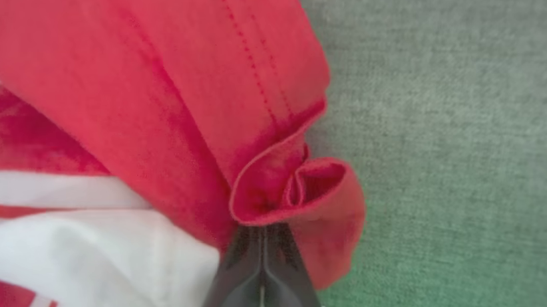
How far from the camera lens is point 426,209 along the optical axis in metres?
0.087

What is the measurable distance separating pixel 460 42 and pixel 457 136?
23mm

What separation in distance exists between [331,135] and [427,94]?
0.026m

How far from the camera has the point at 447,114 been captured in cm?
8.5

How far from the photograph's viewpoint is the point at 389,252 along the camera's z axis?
9.1 centimetres

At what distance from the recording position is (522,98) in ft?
0.266

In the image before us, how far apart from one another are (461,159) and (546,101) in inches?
0.90

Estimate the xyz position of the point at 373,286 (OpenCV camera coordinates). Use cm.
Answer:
(2.8, 3.7, 9.2)

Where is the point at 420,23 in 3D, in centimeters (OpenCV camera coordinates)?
(3.7, -3.3, 8.5)

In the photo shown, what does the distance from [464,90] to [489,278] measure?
0.159 feet

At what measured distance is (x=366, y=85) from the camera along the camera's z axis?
0.089 meters

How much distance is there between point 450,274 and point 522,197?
0.026m

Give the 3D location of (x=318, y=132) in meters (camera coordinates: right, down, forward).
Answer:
(0.012, -0.006, 0.093)

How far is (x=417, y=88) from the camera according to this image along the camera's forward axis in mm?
86

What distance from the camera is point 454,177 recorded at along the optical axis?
8.5 centimetres

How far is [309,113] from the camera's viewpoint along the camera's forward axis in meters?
0.088

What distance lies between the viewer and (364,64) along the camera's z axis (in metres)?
0.089

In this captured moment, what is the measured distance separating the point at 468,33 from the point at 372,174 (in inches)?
1.63
